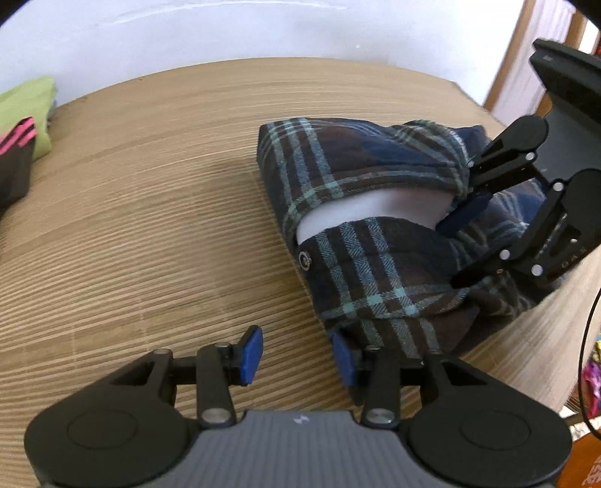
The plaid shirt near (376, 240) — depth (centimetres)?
The plaid shirt near (376, 240) sits about 16.0 cm away.
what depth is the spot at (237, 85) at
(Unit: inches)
It's about 18.2 in away.
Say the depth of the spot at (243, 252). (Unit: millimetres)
About 246 mm from the camera.
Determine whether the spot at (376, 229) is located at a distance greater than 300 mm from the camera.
Nope.
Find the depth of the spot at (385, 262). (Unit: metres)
It's about 0.157 m away.
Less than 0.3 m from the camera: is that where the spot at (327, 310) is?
Yep.
